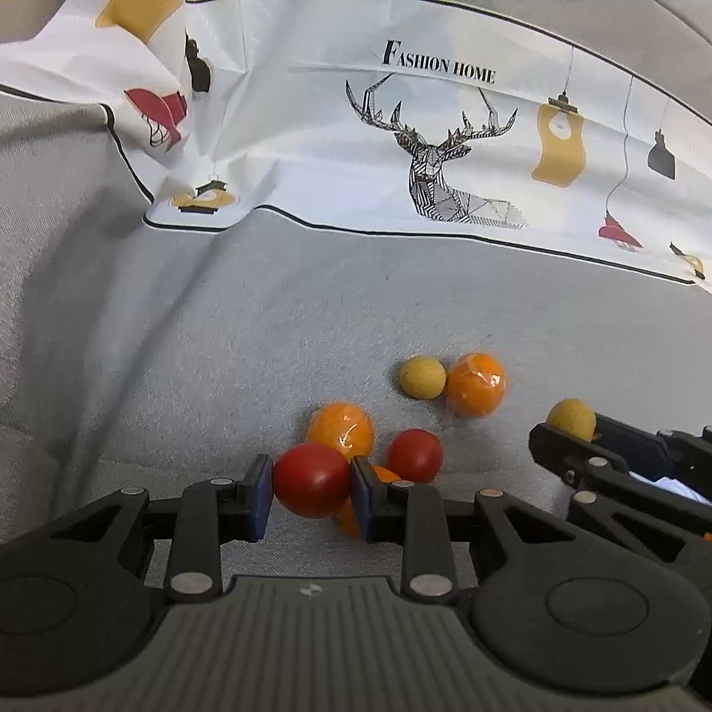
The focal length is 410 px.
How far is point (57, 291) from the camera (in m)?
0.178
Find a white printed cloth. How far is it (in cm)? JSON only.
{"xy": [326, 148], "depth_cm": 37.3}
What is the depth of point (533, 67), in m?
0.305
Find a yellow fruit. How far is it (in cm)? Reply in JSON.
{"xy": [421, 377], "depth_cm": 23.8}
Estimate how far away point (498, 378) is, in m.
0.225
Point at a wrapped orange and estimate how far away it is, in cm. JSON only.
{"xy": [476, 383], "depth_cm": 22.4}
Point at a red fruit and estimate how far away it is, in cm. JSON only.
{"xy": [311, 478], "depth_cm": 13.9}
